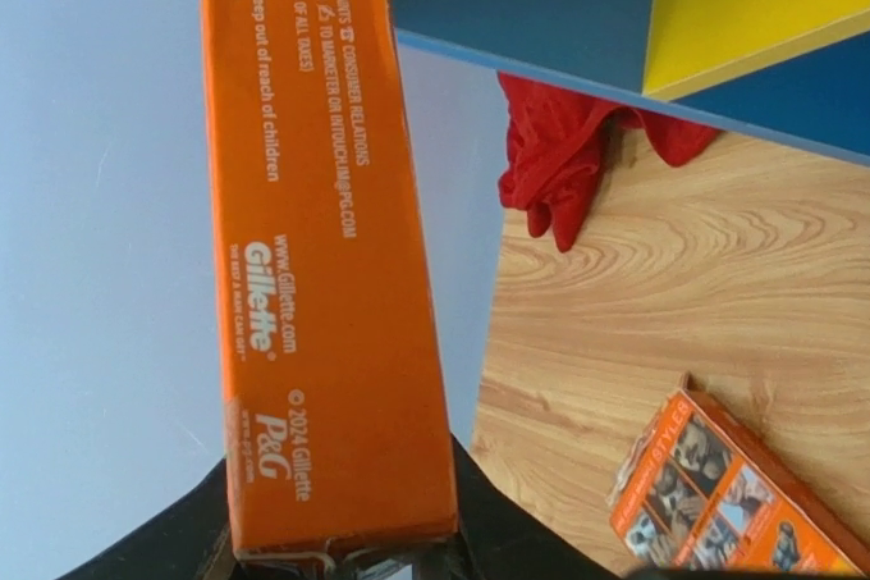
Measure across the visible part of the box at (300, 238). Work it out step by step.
Real size ≈ 2.5 cm
Endpoints: (213, 243), (423, 231)
Size in pixels = √((423 − 213)² + (243 − 231)²) = 210 px
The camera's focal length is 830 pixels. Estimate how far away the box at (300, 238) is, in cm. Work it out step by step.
Distance from the camera = focal length × real size ÷ size in pixels = 830 × 2.5 ÷ 210 = 9.9 cm
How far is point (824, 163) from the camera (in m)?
0.417
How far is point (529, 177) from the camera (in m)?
0.604
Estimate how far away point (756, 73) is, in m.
0.351
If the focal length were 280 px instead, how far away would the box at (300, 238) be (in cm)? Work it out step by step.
Distance from the camera = focal length × real size ÷ size in pixels = 280 × 2.5 ÷ 210 = 3.3 cm
